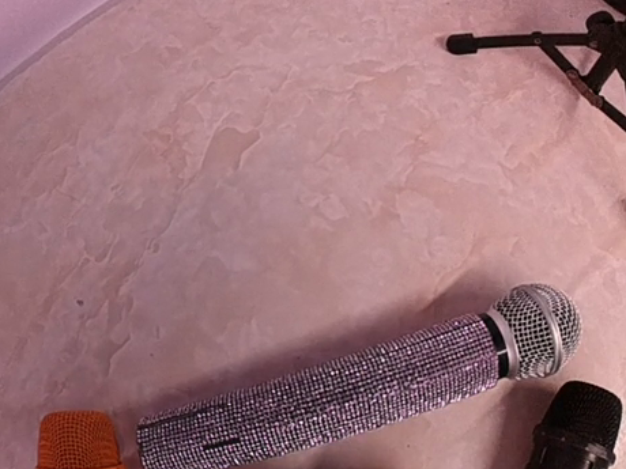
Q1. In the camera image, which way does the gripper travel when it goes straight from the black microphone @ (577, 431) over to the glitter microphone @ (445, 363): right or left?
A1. left

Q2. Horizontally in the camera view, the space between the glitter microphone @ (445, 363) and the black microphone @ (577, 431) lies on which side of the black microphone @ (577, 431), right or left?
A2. left

